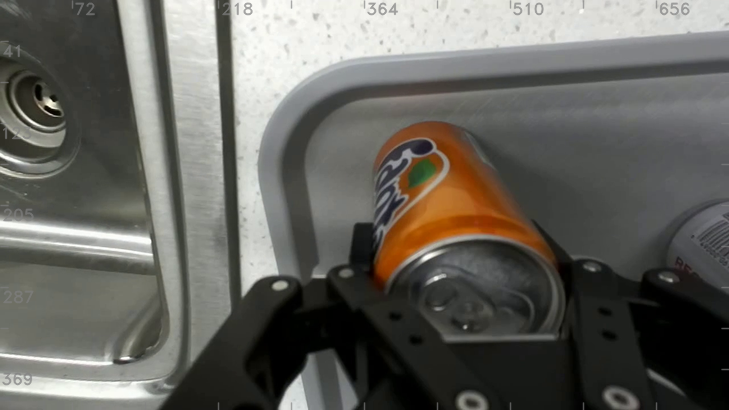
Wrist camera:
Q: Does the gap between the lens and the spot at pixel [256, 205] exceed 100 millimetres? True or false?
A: True.
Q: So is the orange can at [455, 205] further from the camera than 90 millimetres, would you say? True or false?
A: True.
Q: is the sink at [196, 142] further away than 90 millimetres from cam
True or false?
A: True.
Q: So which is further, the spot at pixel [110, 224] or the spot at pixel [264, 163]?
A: I'd go with the spot at pixel [110, 224].
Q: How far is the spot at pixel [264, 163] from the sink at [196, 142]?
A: I get 40 millimetres.
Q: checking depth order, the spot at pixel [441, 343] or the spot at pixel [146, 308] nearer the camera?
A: Going with the spot at pixel [441, 343].
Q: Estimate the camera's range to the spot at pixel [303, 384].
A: I'd estimate 268 millimetres.
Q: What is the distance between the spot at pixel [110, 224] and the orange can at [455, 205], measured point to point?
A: About 344 millimetres.
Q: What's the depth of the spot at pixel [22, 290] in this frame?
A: The depth is 341 millimetres.
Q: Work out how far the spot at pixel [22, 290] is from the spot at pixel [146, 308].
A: I get 110 millimetres.
